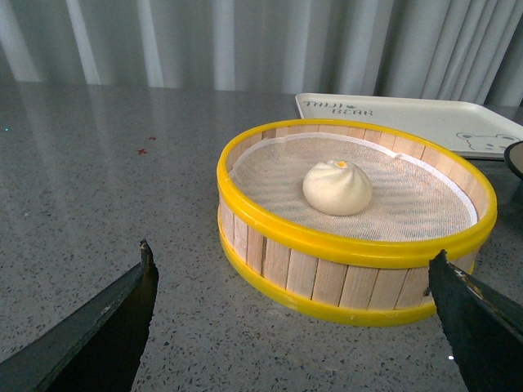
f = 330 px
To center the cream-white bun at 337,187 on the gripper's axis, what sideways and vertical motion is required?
right: 5 cm and down: 5 cm
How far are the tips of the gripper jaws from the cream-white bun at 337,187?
17 cm
